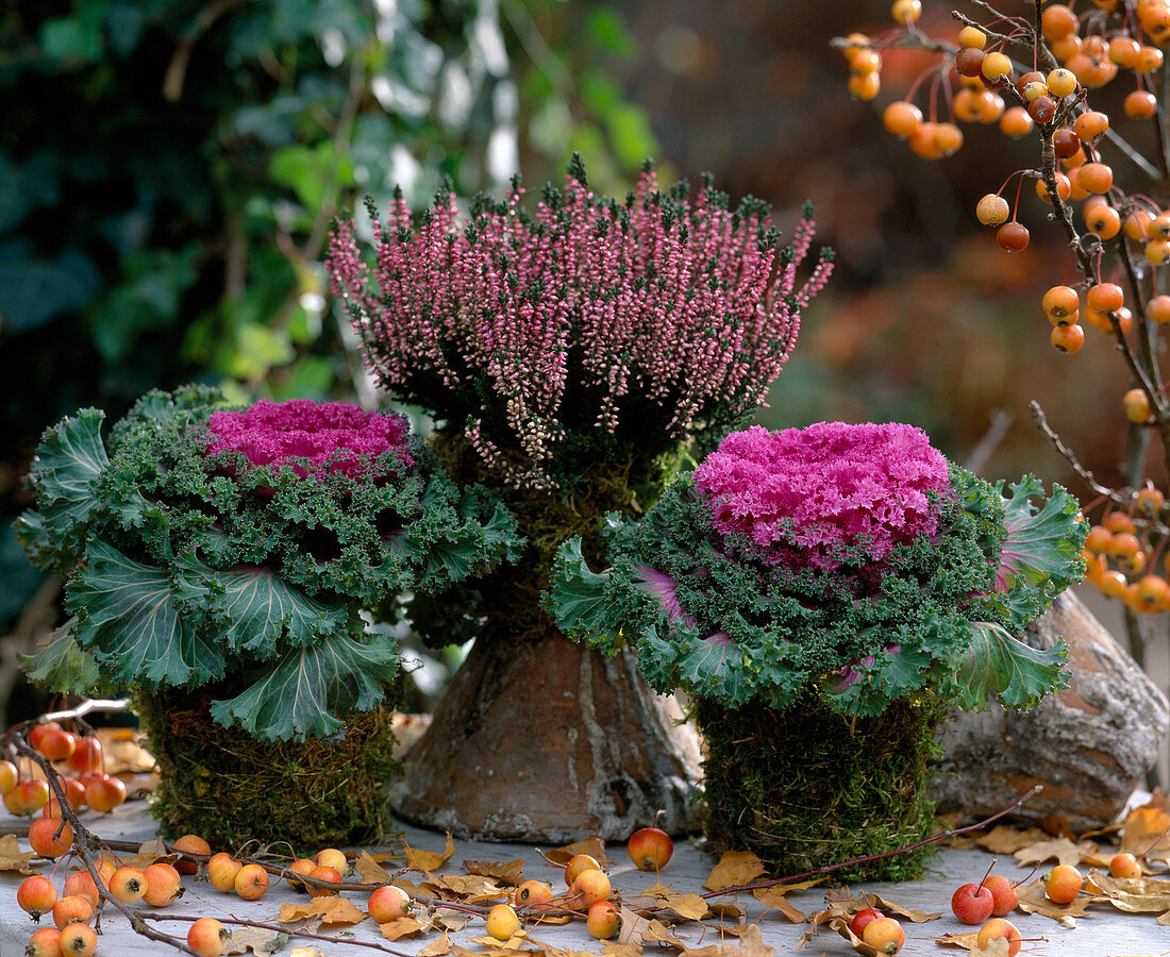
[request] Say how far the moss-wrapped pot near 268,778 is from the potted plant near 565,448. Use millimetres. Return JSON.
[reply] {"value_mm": 236}
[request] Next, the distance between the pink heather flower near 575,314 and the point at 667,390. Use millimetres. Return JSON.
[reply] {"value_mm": 65}
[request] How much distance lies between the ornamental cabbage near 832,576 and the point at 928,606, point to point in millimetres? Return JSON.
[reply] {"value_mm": 49}
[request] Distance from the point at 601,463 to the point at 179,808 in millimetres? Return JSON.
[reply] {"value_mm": 297}
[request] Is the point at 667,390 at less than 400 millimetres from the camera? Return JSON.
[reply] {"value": false}
